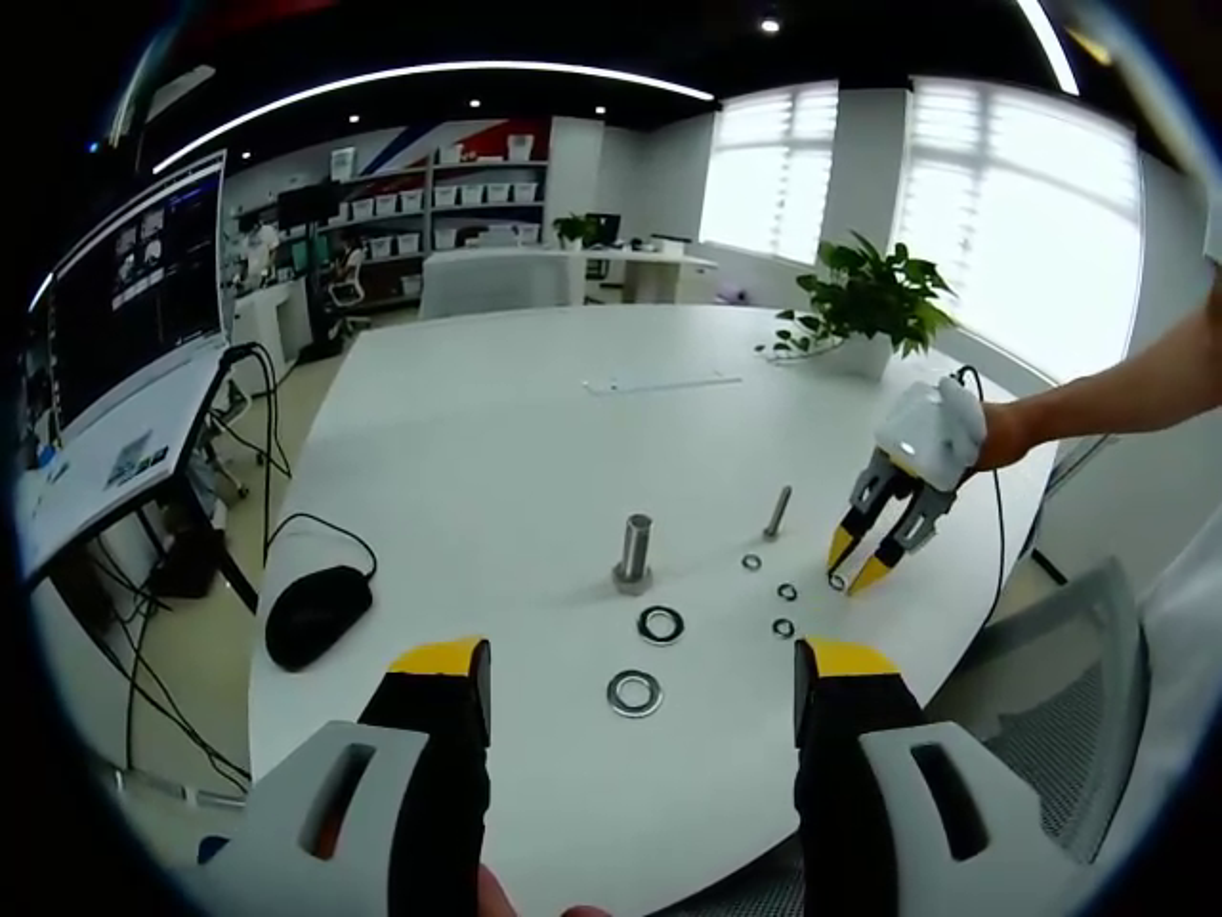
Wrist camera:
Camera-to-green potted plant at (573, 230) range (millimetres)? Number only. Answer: 2767
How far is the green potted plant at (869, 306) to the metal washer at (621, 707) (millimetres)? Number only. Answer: 950
